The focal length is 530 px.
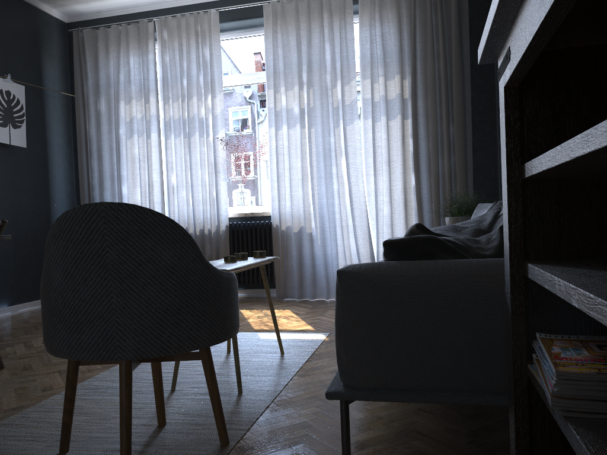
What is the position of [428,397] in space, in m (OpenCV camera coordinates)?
(0.36, 0.46, 1.51)

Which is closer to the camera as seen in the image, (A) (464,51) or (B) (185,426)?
(B) (185,426)

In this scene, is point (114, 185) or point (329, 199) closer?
point (329, 199)

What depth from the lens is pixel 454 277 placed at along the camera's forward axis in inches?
58.1

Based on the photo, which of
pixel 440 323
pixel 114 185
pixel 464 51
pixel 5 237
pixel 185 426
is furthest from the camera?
pixel 114 185

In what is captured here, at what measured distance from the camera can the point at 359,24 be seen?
4.72m

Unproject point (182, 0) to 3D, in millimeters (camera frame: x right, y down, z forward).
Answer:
(-1206, -2351, 5256)

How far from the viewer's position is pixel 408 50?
4619mm

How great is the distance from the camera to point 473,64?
15.3 ft

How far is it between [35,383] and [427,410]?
186 cm

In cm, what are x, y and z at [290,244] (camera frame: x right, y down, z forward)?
(-13, 8, 494)

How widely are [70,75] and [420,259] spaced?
5.18m

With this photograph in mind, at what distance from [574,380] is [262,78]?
484 cm

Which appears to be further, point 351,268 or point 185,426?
point 185,426

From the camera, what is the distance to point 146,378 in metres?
2.53

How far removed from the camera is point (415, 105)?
180 inches

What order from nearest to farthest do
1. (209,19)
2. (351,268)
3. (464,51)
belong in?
(351,268) → (464,51) → (209,19)

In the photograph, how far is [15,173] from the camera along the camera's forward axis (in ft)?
15.9

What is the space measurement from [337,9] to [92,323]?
409 centimetres

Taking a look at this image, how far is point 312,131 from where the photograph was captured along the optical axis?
15.7 feet

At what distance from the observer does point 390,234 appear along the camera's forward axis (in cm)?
471

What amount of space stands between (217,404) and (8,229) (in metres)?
3.88

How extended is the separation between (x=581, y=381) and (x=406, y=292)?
598 mm
